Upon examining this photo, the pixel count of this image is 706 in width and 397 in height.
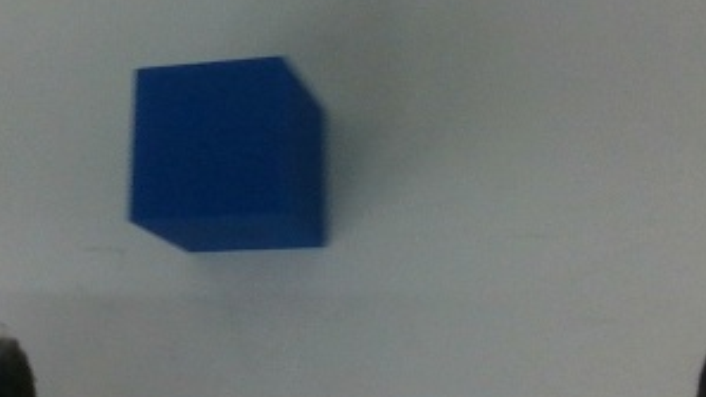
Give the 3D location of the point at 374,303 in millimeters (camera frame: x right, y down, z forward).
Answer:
(7, 34, 352)

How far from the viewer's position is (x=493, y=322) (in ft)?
1.126

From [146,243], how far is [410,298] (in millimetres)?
95

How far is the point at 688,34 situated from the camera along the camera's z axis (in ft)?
1.168

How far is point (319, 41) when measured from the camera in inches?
14.98

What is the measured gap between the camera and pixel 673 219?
341mm

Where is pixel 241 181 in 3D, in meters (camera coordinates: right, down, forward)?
(-0.033, -0.005, 0.317)

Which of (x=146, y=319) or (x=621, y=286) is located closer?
(x=621, y=286)

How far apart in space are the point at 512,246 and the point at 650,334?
49 millimetres

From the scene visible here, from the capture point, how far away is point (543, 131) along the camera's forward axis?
357mm

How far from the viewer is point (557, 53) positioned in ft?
1.189

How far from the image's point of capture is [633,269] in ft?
1.113

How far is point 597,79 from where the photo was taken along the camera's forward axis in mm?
358

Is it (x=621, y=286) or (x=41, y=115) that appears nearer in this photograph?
(x=621, y=286)

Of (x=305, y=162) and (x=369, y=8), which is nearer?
(x=305, y=162)

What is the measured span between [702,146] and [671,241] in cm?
3.2

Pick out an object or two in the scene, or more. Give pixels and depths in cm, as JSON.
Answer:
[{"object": "blue cube", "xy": [227, 155], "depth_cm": 32.0}]

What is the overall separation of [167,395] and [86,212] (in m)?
0.073
